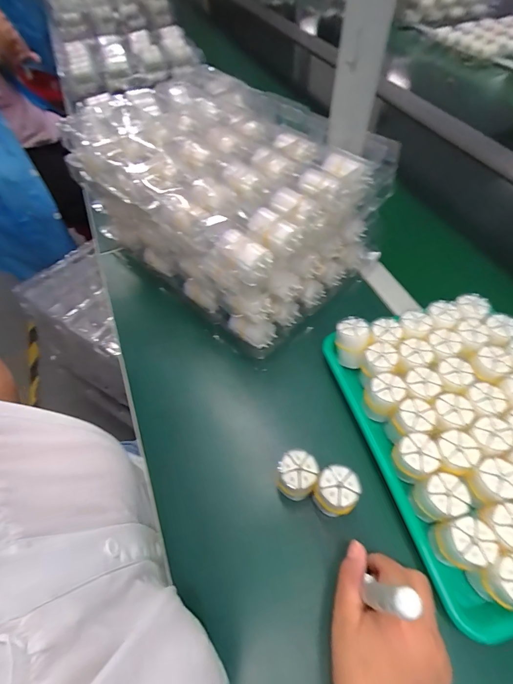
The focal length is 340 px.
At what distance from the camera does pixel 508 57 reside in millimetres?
1146

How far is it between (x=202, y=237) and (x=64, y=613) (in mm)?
359

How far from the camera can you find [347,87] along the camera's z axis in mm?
450

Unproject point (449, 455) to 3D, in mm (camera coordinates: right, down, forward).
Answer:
(193, 113, 342)

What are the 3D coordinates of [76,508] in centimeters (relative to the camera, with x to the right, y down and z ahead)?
(-12.4, 11.5, 23.5)

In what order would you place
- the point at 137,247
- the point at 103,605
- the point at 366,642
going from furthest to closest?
the point at 137,247, the point at 366,642, the point at 103,605

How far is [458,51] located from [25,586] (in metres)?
1.639

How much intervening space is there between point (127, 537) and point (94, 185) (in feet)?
1.706

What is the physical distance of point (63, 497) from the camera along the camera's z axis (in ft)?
0.760

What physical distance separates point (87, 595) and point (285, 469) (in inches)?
7.41

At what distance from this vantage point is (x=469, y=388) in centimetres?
38.0

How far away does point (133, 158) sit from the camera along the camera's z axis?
0.513 m

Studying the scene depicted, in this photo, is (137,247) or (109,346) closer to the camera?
(137,247)

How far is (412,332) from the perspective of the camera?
0.425m

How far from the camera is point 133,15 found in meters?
1.152

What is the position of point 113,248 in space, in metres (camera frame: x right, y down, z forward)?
(-0.264, -0.171, 0.628)

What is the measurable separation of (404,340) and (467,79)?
1.337 meters

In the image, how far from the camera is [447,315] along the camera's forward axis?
43.5 centimetres

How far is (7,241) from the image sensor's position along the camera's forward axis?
123.7 cm

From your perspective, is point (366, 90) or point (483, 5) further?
point (483, 5)

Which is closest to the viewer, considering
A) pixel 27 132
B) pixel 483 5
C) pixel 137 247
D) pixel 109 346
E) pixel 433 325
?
pixel 433 325

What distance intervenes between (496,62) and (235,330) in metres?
1.390

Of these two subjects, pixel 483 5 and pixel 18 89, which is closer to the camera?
pixel 18 89
